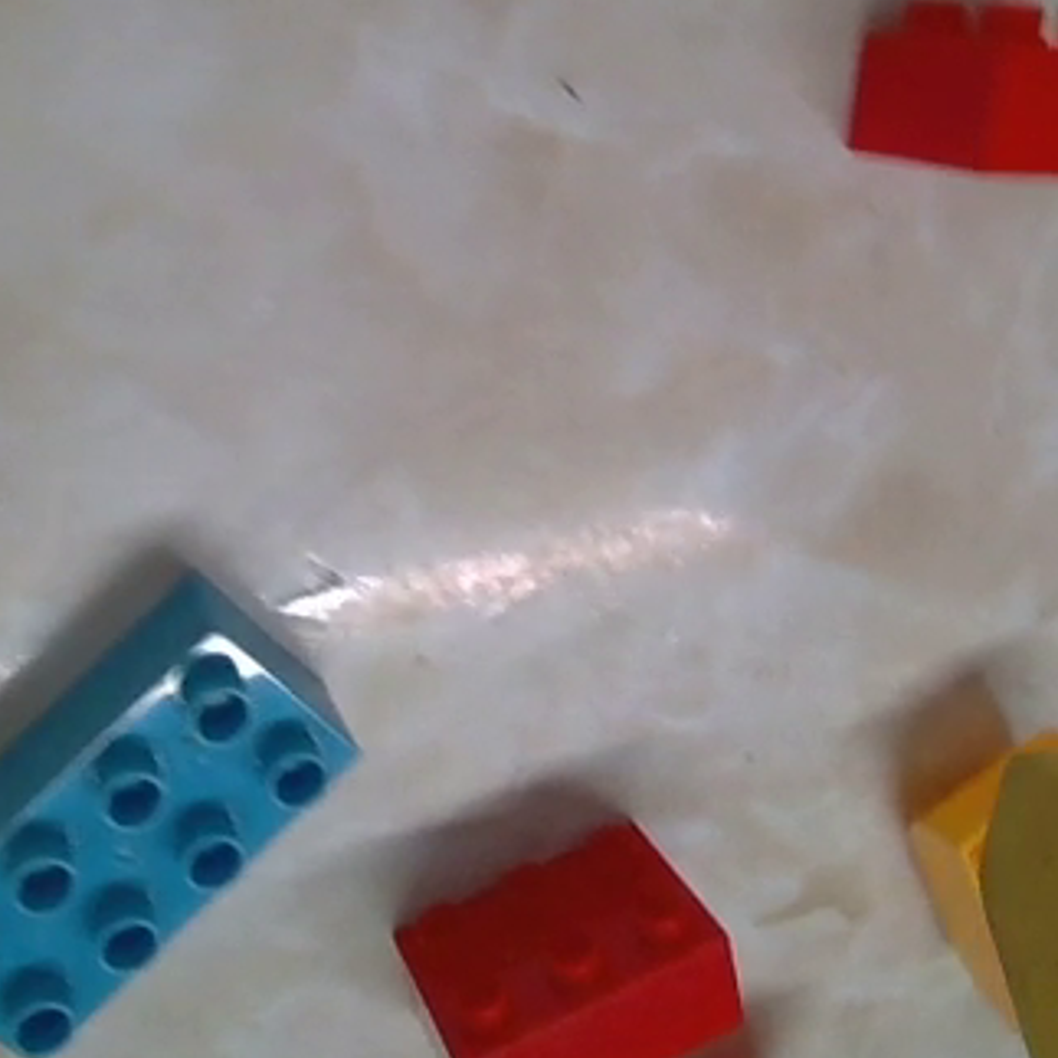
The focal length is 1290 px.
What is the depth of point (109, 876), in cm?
17.8
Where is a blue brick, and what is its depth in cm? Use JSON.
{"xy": [116, 813], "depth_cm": 17.3}
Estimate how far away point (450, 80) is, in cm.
18.6
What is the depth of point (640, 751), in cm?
22.9
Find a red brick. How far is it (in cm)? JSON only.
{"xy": [565, 954], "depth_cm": 20.2}
